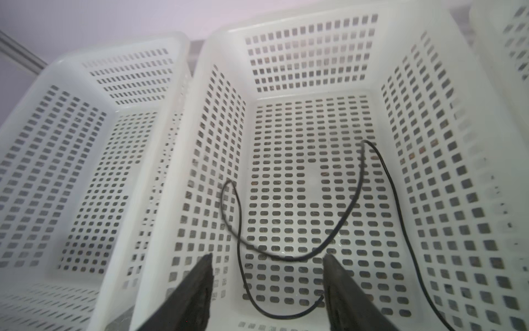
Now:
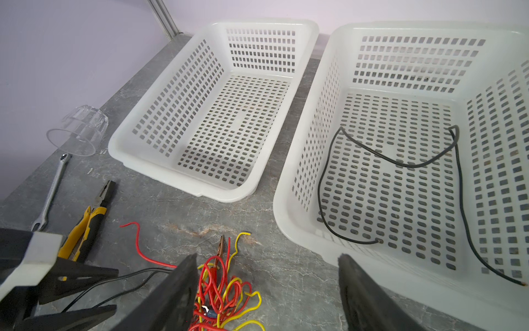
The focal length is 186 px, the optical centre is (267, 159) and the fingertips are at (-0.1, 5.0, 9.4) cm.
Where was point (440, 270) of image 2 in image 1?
[395, 323]
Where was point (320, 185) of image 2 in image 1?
[239, 246]
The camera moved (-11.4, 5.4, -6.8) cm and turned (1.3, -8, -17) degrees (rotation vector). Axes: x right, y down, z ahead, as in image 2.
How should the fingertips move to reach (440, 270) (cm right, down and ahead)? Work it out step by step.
In image 1: (395, 323)
Lens distortion: small
With the camera's turn undone = (395, 323) rotated by (-1.3, 8, 17) degrees = (377, 385)
Parallax in y = 385 - 270 = 115 px
Pixels from centre = 385 - 159 = 226 px
Depth = (focal length · move down - pixels from centre · move ahead) / parallax = (186 · 5.4 - 226 · (-6.8)) / 115 = (1004.4 - (-1536.8)) / 115 = 2541.2 / 115 = 22.1 cm
Right of the camera ≈ 20.7 cm
Down from the camera ≈ 12.4 cm
From the fingertips = (right, down, depth) - fingertips = (20.7, 12.4, 22.1) - (-0.1, 5.0, 9.4) = (20.8, 7.4, 12.7) cm
If I closed now, would that point be between the fingertips? no
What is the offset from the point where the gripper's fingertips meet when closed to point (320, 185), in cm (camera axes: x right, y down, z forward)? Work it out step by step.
In image 1: (239, 246)
Lens distortion: small
With the camera's turn undone = (239, 246) rotated by (-1.3, 8, 17) degrees = (240, 241)
Parallax in x = 240 - 320 = -80 px
Pixels from centre = 240 - 267 = -27 px
Depth = (focal length · move right - pixels from centre · move ahead) / parallax = (186 · (-11.4) - (-27) · (-6.8)) / (-80) = (-2120.4 - 183.6) / (-80) = -2304 / (-80) = 28.8 cm
Right of the camera = (x - centre x) · depth / focal length = (320 - 267) · 28.8 / 186 = 8.2 cm
Down from the camera = (y - centre y) · depth / focal length = (185 - 159) · 28.8 / 186 = 4.0 cm
From the fingertips = (right, down, depth) - fingertips = (8.2, 4.0, 28.8) - (-0.1, 5.0, 9.4) = (8.3, -1.0, 19.4) cm
If I closed now, would that point be between the fingertips? no
